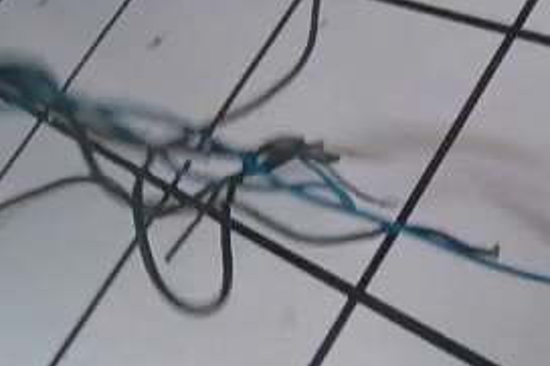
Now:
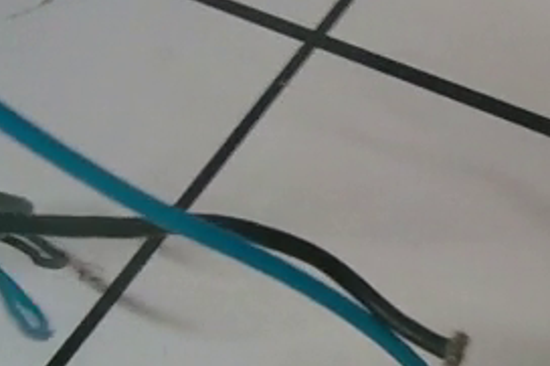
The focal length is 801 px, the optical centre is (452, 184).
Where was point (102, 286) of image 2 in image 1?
[397, 209]
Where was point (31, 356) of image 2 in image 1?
[360, 256]
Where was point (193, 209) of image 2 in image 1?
[447, 156]
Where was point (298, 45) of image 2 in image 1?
[501, 38]
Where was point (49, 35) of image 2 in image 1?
[328, 49]
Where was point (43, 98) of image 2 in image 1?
[333, 93]
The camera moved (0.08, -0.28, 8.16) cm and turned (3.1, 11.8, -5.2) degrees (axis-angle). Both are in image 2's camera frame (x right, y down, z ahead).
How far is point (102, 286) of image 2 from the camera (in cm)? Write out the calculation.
Match in image 1: (397, 209)
Lens distortion: small
Without the rotation = (397, 209) rotated by (-3.1, -11.8, 5.2) degrees = (222, 241)
Shift in x = 222 − 102 = 120 px
Pixels from centre = 222 − 452 = -230 px
Depth = (focal length × move right − pixels from centre × move ahead) / shift = (801 × 0.08 − (-230) × 8.16) / 120 = (64.08 − (-1876.8)) / 120 = 1940.88 / 120 = 16.2 cm
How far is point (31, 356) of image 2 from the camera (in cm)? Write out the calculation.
Match in image 1: (360, 256)
Lens distortion: small
Without the rotation = (360, 256) rotated by (-3.1, -11.8, 5.2) degrees = (177, 288)
Shift in x = 177 − 31 = 146 px
Pixels from centre = 177 − 452 = -275 px
Depth = (focal length × move right − pixels from centre × move ahead) / shift = (801 × 0.08 − (-275) × 8.16) / 146 = (64.08 − (-2244)) / 146 = 2308.08 / 146 = 15.8 cm
